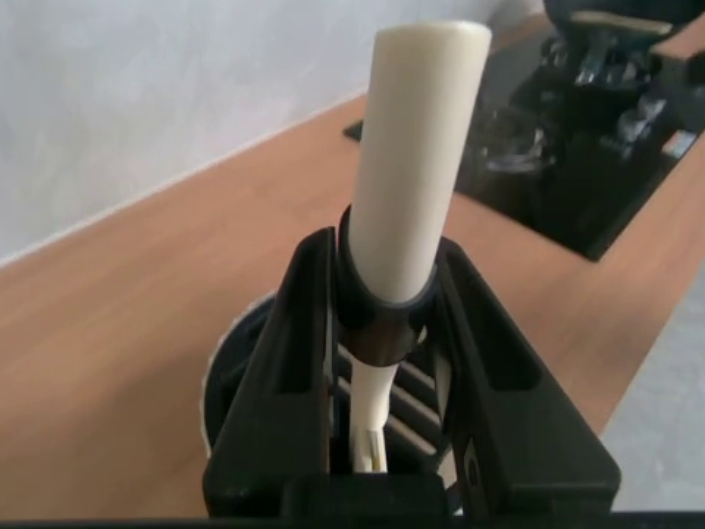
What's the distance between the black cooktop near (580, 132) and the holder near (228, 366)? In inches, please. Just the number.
32.0
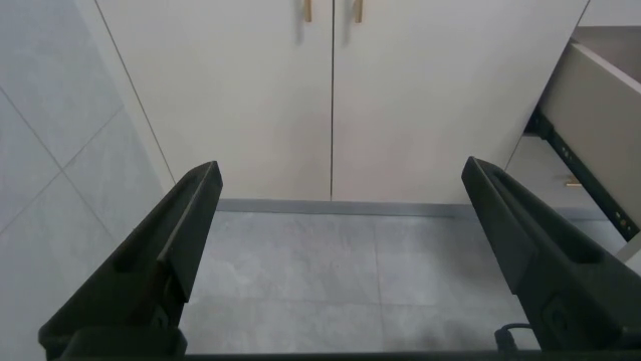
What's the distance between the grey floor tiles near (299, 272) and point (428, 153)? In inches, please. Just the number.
17.8
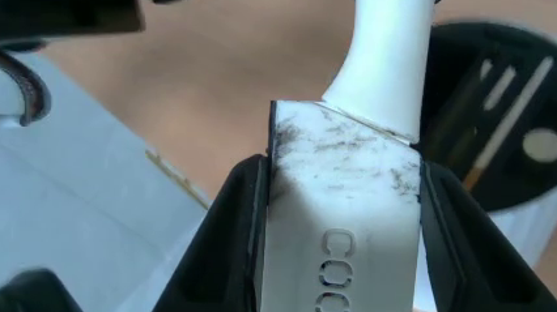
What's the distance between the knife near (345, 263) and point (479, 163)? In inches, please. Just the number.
5.7
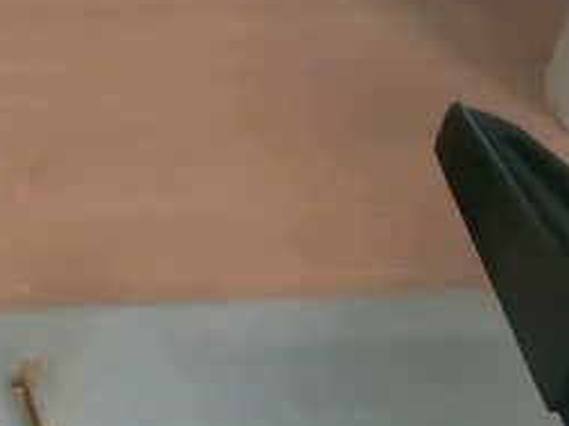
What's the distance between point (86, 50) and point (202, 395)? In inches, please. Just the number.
9.9
